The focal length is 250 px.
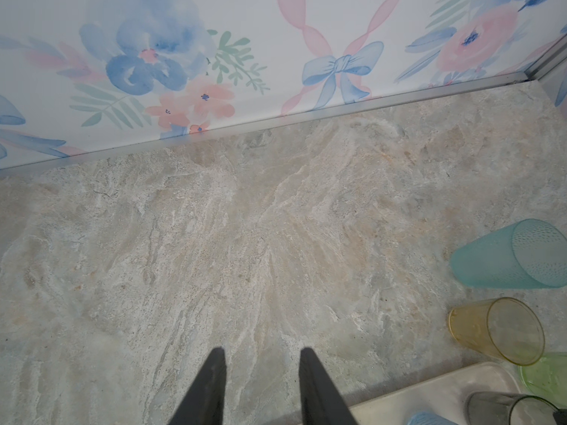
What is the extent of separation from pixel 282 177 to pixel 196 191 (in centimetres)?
15.0

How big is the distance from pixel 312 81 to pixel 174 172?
29.0 centimetres

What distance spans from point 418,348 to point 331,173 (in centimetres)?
28.8

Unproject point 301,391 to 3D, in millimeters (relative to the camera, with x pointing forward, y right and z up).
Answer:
(86, 6, -57)

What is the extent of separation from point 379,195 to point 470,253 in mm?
151

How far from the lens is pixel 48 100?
333 millimetres

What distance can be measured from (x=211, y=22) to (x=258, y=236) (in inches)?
11.18

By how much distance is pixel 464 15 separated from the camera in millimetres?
446

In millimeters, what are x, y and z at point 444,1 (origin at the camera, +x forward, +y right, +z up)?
(410, 246, 304)

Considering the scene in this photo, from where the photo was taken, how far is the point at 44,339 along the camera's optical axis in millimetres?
324

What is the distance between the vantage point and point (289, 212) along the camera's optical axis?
43.1cm

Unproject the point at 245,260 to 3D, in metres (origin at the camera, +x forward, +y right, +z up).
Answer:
(0.394, -0.062, -0.072)

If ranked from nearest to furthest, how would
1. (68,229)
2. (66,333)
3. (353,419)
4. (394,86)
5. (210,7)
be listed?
(353,419), (210,7), (66,333), (68,229), (394,86)

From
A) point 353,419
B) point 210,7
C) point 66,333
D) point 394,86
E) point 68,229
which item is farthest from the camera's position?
point 394,86

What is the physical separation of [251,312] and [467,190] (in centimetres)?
44.1

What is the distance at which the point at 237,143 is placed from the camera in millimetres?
458

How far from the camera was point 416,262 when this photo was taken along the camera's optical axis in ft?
1.419

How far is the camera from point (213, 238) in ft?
1.308

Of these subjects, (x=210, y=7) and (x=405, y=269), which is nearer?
(x=210, y=7)

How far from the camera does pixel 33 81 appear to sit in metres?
0.305

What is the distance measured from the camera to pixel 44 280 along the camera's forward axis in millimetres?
346

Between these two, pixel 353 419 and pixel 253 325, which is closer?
pixel 353 419

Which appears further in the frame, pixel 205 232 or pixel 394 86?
pixel 394 86
